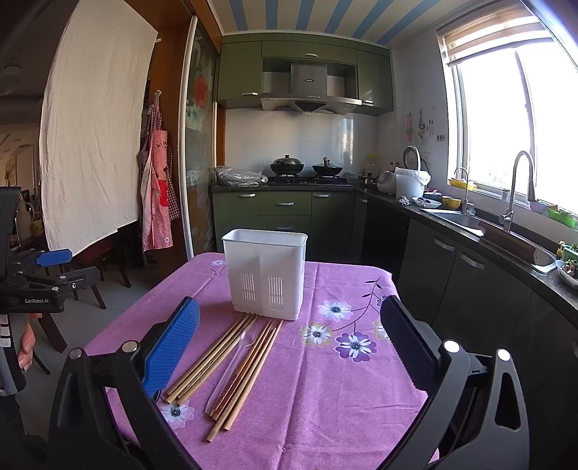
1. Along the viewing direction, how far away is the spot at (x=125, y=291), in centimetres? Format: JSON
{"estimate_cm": 159.9}
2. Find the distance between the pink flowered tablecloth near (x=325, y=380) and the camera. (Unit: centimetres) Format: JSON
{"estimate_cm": 27.5}
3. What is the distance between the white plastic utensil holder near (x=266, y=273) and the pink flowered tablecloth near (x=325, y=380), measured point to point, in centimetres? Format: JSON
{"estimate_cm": 20.2}
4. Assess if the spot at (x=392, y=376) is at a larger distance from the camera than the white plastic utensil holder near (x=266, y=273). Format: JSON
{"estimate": false}
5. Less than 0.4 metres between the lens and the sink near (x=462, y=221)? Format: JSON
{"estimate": false}
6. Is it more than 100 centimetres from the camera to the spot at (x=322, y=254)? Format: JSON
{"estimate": true}
